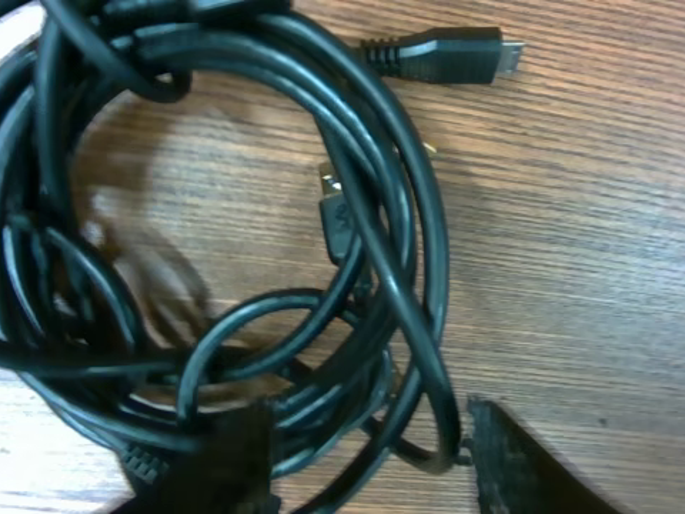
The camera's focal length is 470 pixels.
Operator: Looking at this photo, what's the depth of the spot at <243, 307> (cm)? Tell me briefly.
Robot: I'd say 13.4 cm.
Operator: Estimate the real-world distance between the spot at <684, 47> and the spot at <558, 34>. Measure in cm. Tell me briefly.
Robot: 4.4 cm
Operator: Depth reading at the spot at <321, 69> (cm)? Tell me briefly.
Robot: Roughly 10.3 cm.
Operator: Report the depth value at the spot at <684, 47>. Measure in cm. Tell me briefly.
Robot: I'd say 14.1 cm.
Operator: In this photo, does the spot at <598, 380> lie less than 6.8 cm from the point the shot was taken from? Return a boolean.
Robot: False
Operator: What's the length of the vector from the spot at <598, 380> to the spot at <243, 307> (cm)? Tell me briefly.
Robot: That's roughly 12.7 cm.
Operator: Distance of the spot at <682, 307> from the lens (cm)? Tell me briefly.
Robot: I'd say 15.6 cm.
